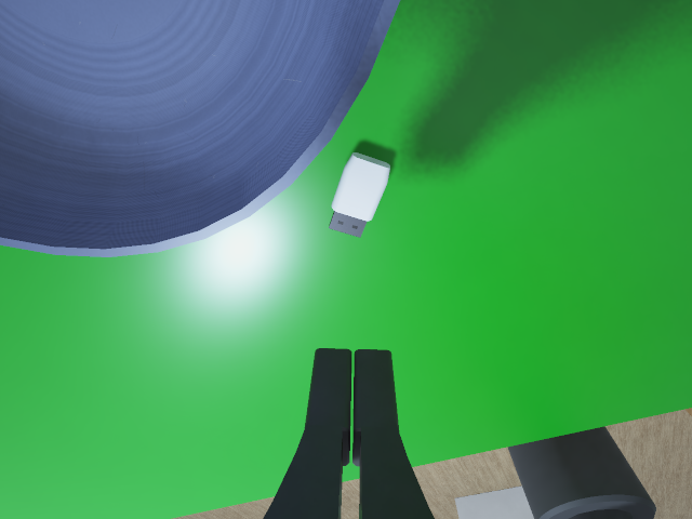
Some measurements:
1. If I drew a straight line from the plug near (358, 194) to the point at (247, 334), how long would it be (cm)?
10.4 centimeters
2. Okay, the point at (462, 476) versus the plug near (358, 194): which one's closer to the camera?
the plug near (358, 194)
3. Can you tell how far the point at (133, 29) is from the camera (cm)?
10.5 centimeters
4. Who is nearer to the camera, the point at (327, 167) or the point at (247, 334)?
the point at (327, 167)
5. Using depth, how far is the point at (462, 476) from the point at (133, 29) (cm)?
248.7 centimeters
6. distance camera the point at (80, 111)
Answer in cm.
11.4 centimeters
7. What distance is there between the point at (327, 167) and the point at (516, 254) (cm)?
9.4 centimeters
